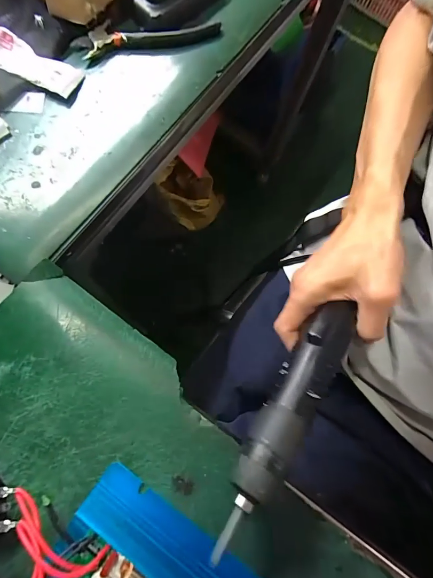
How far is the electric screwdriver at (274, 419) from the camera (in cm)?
22.8
